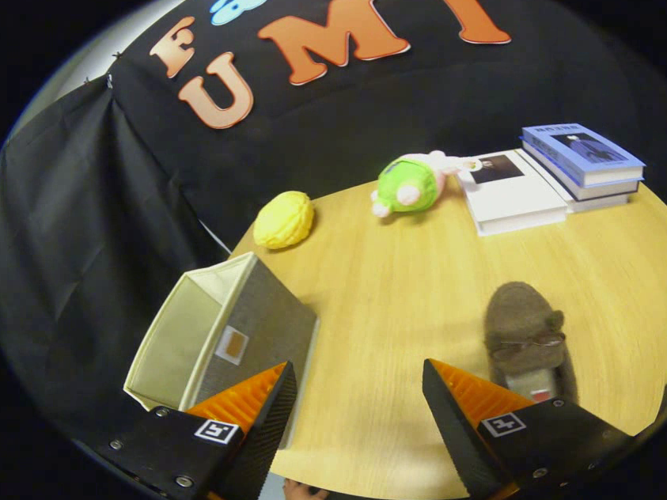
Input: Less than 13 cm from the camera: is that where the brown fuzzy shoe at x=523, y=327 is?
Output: no
